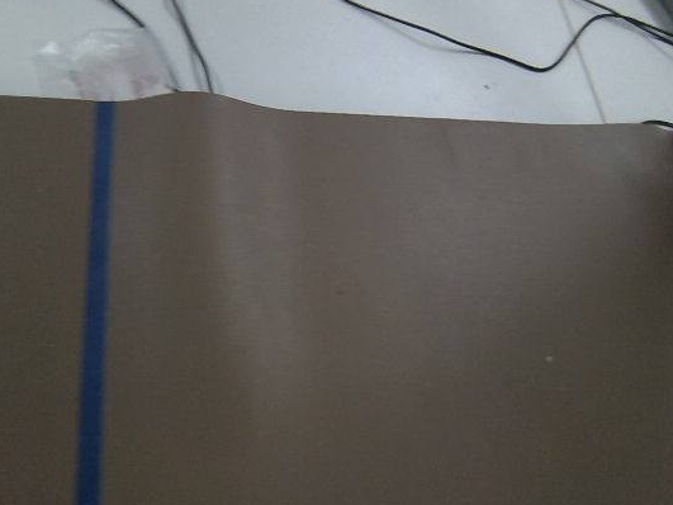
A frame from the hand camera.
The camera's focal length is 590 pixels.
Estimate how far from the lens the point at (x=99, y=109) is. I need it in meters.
0.332
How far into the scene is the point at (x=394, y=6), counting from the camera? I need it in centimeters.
54.4
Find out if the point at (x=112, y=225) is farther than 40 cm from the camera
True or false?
False
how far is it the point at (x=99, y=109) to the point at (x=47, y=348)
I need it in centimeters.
13.7
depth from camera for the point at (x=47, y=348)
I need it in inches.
10.8
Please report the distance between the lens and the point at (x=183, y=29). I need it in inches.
19.2
